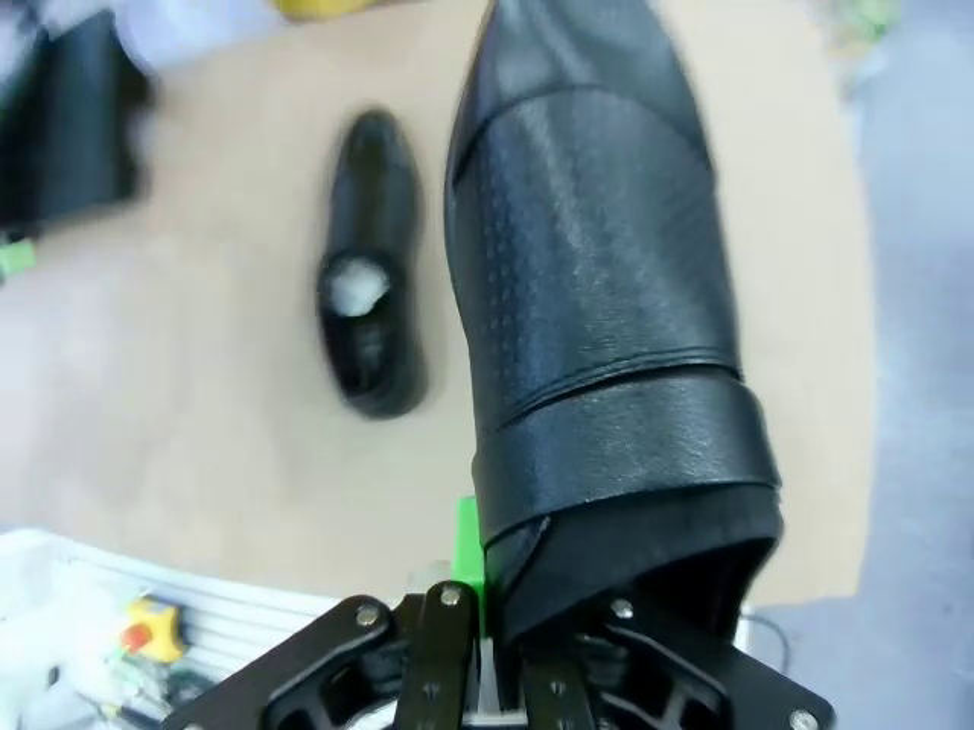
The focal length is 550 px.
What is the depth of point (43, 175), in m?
0.457
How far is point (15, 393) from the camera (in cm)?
55.3
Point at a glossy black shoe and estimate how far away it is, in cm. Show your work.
Position in the image: (367, 304)
Opposite edges: (322, 265), (413, 262)
Size in the image = √((413 - 322)² + (265 - 262)²) = 91 px
Real size ≈ 6.8 cm
Depth = focal length · real size / size in the image = 550 · 6.8 / 91 = 41.1 cm
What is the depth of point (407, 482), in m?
0.472
